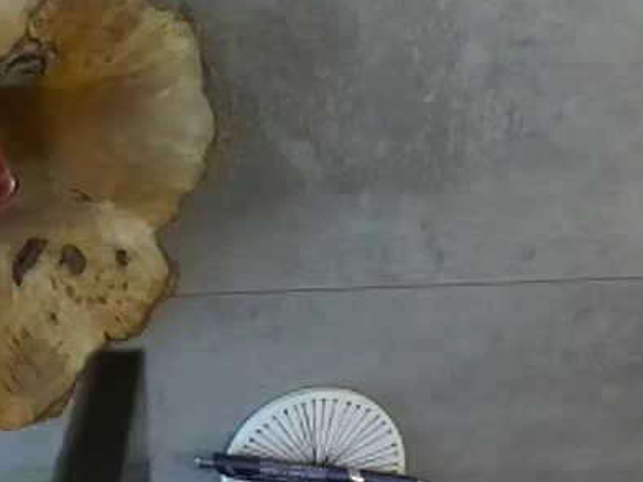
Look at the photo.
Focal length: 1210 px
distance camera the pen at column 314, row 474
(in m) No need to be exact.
0.66m
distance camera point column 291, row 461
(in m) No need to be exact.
0.66m
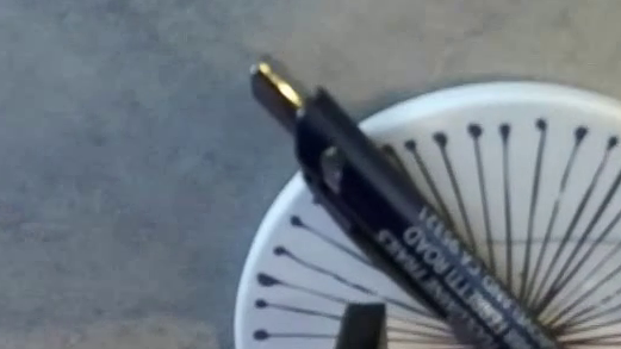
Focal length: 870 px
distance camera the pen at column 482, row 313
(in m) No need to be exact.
0.16m
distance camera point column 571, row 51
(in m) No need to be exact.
0.15m
